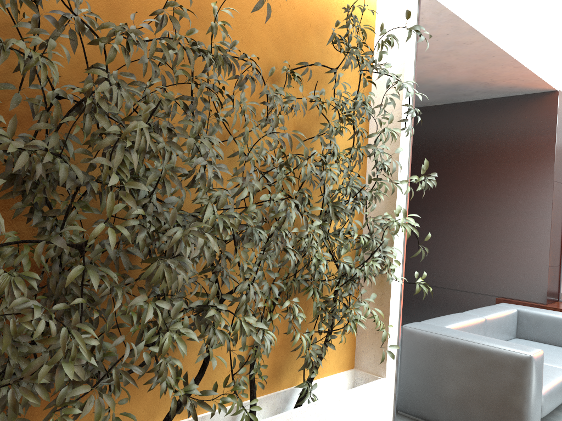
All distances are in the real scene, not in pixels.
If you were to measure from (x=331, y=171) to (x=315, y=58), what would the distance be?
738mm

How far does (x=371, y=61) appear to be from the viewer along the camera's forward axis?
2.72 meters

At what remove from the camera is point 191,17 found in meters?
2.29

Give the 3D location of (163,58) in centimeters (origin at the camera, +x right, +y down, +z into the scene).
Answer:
(-48, -63, 200)

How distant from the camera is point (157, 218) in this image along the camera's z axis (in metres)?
1.82

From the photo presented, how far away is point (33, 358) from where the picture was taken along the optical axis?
1851mm

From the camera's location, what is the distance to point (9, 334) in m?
1.37

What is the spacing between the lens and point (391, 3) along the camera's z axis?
3265 mm

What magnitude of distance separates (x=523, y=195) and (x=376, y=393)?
3626 millimetres

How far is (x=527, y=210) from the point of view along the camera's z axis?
5.60m

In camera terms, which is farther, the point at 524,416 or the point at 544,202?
the point at 544,202

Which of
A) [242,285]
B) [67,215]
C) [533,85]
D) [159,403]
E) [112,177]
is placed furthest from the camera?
[533,85]

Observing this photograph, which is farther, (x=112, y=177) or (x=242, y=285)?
(x=242, y=285)

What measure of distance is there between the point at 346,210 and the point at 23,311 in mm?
1707

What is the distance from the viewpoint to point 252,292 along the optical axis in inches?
82.9

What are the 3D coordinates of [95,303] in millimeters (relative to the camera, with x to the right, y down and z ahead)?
(-598, 302, 1572)

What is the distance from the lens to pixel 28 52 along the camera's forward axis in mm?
1477

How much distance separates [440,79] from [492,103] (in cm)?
105

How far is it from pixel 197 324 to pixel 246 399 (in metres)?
0.90

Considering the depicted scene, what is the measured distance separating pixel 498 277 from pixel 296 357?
3.81m

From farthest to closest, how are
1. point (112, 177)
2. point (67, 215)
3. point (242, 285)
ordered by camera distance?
point (242, 285), point (67, 215), point (112, 177)

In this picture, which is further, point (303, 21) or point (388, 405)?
point (388, 405)

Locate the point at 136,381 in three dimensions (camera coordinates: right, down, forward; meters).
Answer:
(-0.64, 0.76, 2.16)
